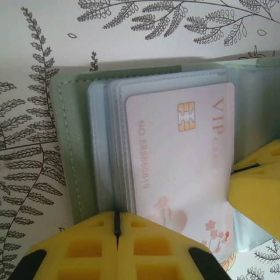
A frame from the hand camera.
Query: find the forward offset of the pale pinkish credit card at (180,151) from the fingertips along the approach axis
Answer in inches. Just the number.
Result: 0.5
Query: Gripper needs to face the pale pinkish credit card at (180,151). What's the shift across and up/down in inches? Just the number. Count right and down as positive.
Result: [+1.0, -1.1]
